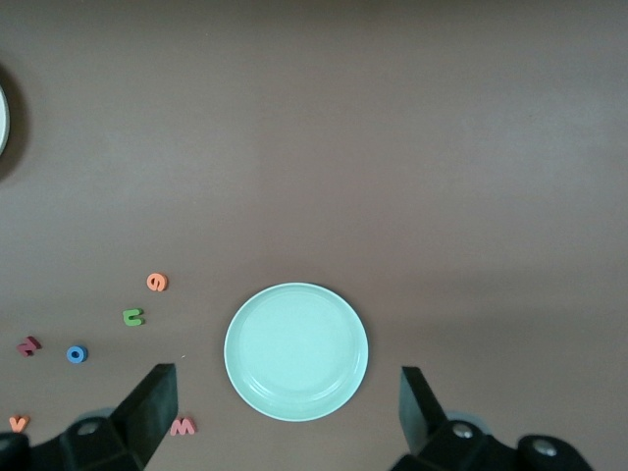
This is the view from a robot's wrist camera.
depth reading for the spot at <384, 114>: 52 cm.
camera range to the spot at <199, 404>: 55 cm.
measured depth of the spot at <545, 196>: 52 cm.
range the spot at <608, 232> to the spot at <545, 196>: 10 cm.
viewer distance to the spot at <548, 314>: 54 cm.
